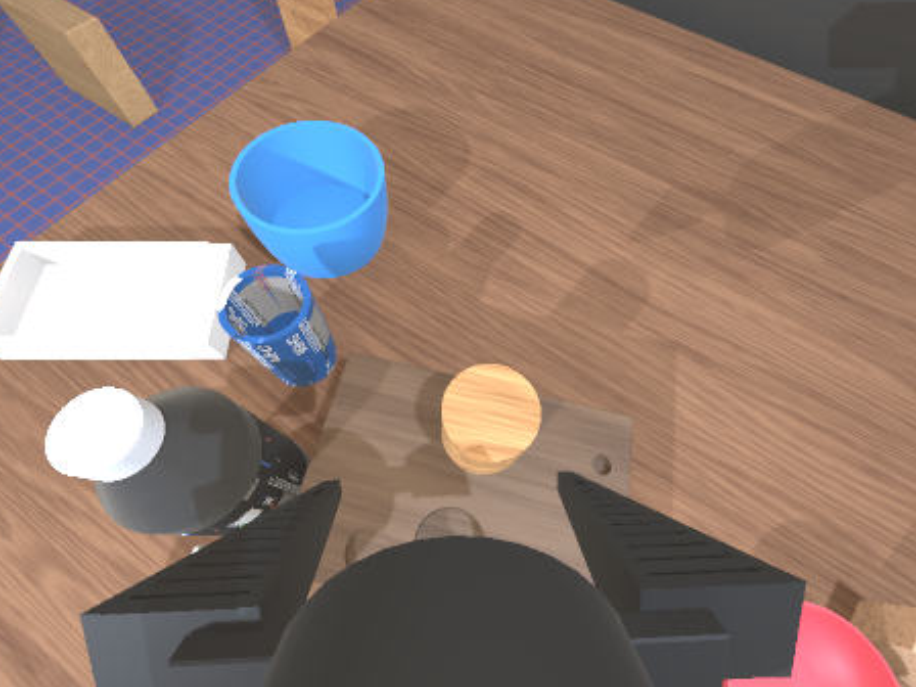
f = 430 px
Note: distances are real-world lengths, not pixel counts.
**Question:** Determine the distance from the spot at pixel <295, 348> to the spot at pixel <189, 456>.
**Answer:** 10.0 cm.

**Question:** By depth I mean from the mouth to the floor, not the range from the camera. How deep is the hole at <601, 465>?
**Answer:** 0.6 cm.

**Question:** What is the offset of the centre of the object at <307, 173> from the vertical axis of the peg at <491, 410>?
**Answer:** 22.2 cm.

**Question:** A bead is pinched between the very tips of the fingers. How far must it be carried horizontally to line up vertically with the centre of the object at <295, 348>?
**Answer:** 15.3 cm.

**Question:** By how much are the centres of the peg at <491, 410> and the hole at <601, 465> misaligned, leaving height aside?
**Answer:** 6.9 cm.

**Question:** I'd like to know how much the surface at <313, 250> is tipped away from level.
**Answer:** 87 deg.

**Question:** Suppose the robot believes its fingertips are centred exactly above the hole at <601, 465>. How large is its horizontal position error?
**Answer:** 9.0 cm.

